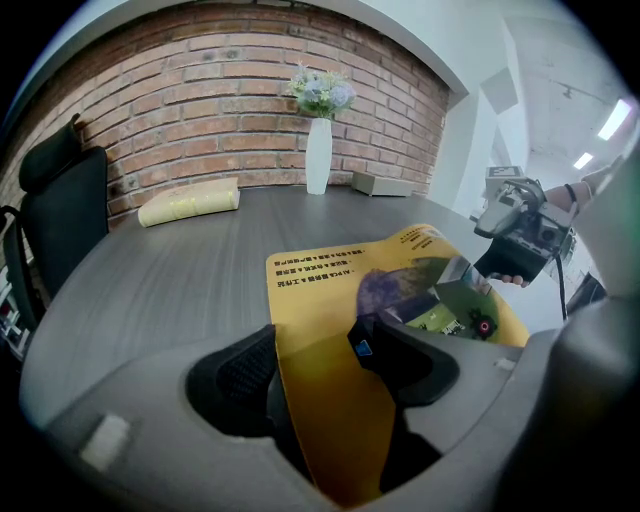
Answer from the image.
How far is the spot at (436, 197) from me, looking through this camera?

78.2 cm.

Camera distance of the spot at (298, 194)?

42.2 cm.

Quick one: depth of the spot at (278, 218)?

27.6 cm.

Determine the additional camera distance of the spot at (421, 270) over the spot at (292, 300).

4.9 cm.

